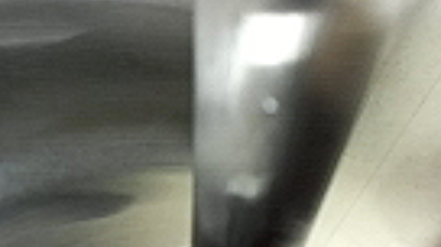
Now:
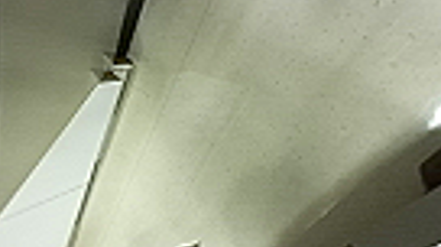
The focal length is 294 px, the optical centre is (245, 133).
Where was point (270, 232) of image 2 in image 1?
[430, 225]
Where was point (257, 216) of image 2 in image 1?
[412, 211]
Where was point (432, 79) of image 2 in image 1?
out of view
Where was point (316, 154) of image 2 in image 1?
out of view
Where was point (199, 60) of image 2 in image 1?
hidden
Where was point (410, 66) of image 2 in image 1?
out of view
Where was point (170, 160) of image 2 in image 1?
hidden
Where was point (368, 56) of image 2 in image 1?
out of view
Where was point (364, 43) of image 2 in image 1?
out of view
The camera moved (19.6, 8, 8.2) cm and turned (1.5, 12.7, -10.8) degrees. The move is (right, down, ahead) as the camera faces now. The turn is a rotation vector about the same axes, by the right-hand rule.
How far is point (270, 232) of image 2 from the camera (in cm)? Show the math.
In image 1: (430, 225)
Lens distortion: small
Corrected for the turn = (430, 225) rotated by (-1.5, -12.7, 10.8) degrees = (332, 249)
Parallax in x = 332 - 270 = 62 px
Pixels from centre = 332 - 245 = 87 px
Depth = (focal length * move right - pixels from centre * move ahead) / parallax = (294 * 19.6 - 87 * 8.2) / 62 = (5762.4 - 713.4) / 62 = 5049 / 62 = 81.4 cm
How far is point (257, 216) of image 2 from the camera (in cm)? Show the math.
In image 1: (412, 211)
Lens distortion: small
Corrected for the turn = (412, 211) rotated by (-1.5, -12.7, 10.8) degrees = (319, 234)
Parallax in x = 319 - 257 = 62 px
Pixels from centre = 319 - 245 = 74 px
Depth = (focal length * move right - pixels from centre * move ahead) / parallax = (294 * 19.6 - 74 * 8.2) / 62 = (5762.4 - 606.8) / 62 = 5155.6 / 62 = 83.2 cm
